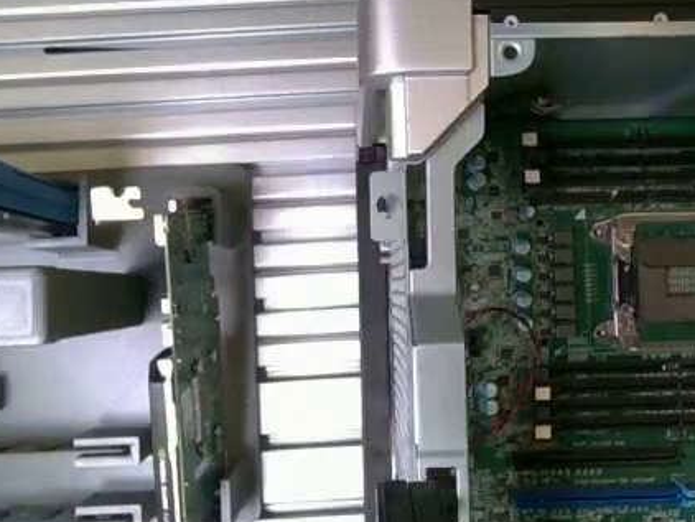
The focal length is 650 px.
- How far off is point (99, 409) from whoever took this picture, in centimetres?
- approx. 37 centimetres
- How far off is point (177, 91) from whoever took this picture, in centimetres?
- approx. 39 centimetres
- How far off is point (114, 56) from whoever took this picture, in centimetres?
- approx. 39 centimetres
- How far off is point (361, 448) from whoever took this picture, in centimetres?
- approx. 37 centimetres
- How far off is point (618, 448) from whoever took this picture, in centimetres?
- approx. 35 centimetres
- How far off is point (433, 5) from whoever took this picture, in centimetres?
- approx. 21 centimetres
